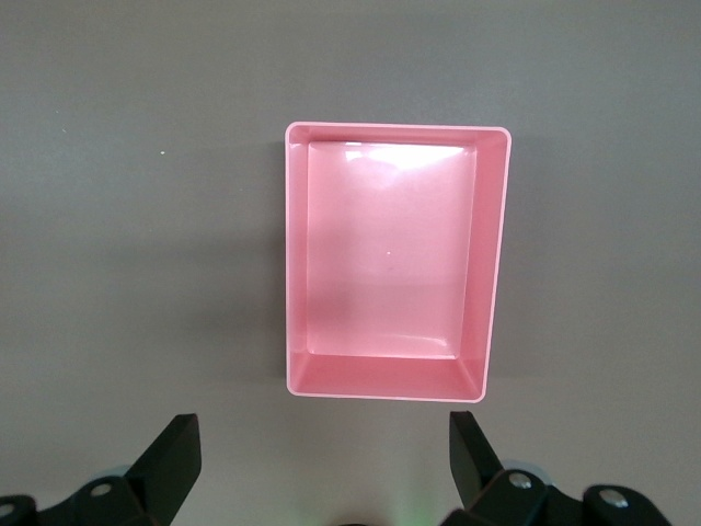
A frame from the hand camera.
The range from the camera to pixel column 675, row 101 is 20.3 inches.
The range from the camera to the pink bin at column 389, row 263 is 22.8 inches.
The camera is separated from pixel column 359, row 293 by 23.2 inches.
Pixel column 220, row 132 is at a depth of 21.5 inches.
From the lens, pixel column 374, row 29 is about 20.1 inches away.
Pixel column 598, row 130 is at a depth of 20.7 inches.
